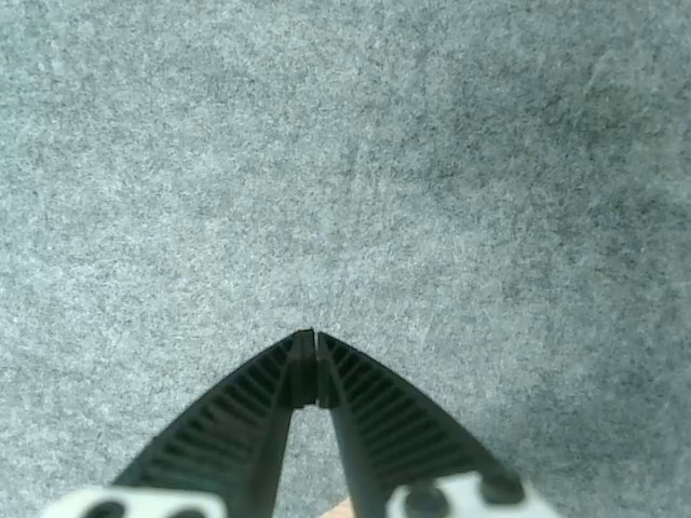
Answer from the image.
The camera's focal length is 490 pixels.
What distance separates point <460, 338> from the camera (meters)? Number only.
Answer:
0.237
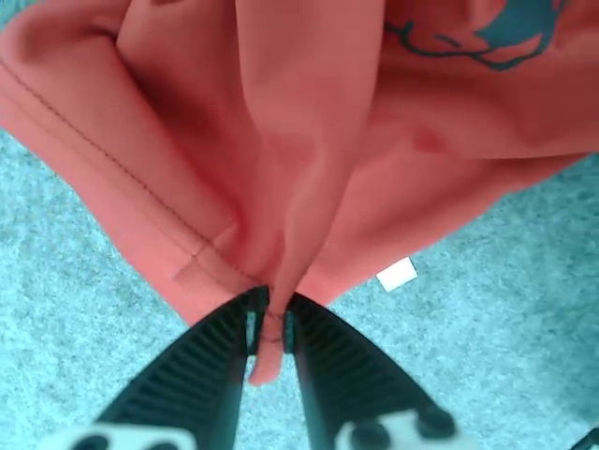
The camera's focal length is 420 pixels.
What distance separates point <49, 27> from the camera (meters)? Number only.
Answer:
0.126
